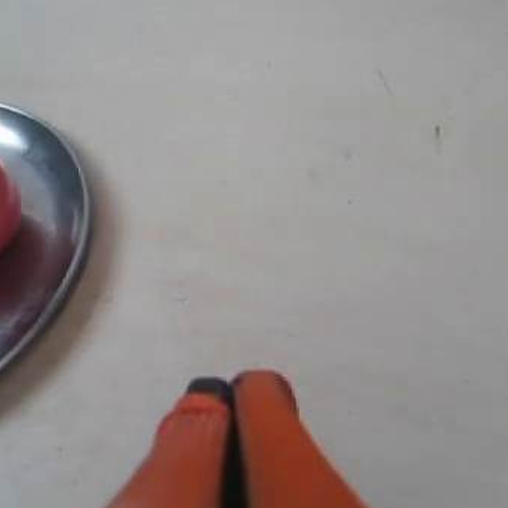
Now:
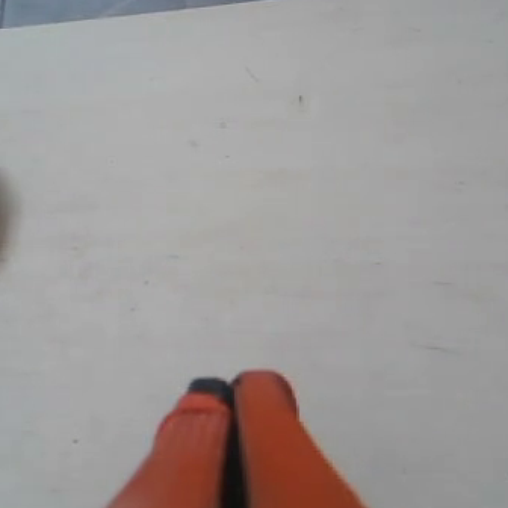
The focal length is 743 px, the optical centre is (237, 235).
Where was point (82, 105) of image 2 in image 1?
[190, 88]
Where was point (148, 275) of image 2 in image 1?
[257, 353]
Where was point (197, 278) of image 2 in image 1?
[308, 369]
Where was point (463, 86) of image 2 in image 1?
out of view
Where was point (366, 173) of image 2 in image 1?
[503, 256]
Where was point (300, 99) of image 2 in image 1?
[434, 128]
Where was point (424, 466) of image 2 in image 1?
out of view
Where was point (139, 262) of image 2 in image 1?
[248, 331]
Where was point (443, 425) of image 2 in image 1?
out of view
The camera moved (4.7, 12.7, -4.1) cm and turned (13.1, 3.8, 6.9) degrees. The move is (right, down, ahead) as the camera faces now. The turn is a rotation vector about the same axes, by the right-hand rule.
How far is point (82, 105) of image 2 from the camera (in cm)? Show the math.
In image 1: (190, 88)
Lens distortion: small
Corrected for the turn = (190, 88) rotated by (-13.1, -3.8, -6.9) degrees = (134, 269)
Parallax in y = 269 − 105 = 164 px
Pixels from centre = 269 − 235 = 34 px
Depth = (focal length × move down − pixels from centre × move ahead) ÷ parallax = (743 × 12.7 − 34 × (-4.1)) ÷ 164 = (9436.1 − (-139.4)) ÷ 164 = 9575.5 ÷ 164 = 58.4 cm
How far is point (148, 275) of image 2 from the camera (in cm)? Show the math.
In image 1: (257, 353)
Lens distortion: small
Corrected for the turn = (257, 353) rotated by (-13.1, -3.8, -6.9) degrees = (233, 536)
Parallax in y = 536 − 275 = 261 px
Pixels from centre = 536 − 235 = 301 px
Depth = (focal length × move down − pixels from centre × move ahead) ÷ parallax = (743 × 12.7 − 301 × (-4.1)) ÷ 261 = (9436.1 − (-1234.1)) ÷ 261 = 10670.2 ÷ 261 = 40.9 cm
